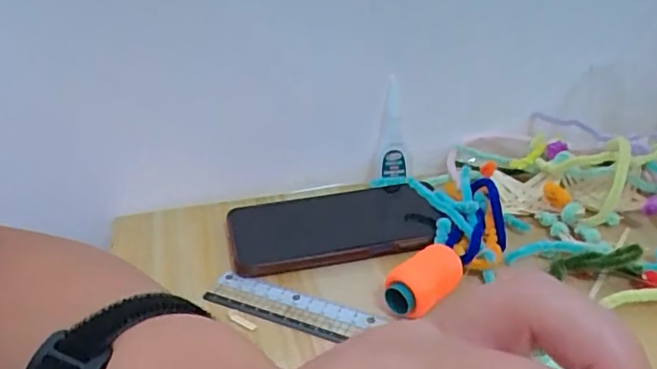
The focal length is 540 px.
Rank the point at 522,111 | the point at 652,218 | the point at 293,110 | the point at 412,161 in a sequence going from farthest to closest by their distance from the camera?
the point at 522,111 → the point at 412,161 → the point at 652,218 → the point at 293,110

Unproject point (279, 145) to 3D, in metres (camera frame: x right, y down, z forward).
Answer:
(-0.034, -0.027, 0.368)

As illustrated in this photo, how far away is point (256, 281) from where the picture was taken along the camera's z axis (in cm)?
35.2

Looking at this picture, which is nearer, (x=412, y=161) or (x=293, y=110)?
(x=293, y=110)

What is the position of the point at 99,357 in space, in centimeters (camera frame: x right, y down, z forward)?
(-8.2, 6.2, 19.2)

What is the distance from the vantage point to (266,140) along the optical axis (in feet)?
1.178

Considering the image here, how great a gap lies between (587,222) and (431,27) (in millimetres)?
198

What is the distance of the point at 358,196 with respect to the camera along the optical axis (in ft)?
1.409

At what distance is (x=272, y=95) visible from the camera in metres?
0.278

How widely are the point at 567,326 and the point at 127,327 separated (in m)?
0.153

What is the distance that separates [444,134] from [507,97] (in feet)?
0.220

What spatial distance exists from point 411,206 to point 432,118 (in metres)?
0.100

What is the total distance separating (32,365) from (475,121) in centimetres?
42.0

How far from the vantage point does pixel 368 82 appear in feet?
0.958

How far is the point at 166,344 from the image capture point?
0.186 m

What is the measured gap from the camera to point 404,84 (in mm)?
387

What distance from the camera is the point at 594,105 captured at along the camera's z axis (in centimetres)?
49.5

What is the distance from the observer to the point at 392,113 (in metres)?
0.444

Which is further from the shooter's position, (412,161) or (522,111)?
(522,111)

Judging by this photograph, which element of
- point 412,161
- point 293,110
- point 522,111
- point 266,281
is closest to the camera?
point 293,110

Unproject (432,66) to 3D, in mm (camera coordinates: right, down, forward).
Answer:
(71, -81, 369)

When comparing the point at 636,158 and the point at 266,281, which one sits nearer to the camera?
the point at 266,281

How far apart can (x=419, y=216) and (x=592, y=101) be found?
0.685 feet
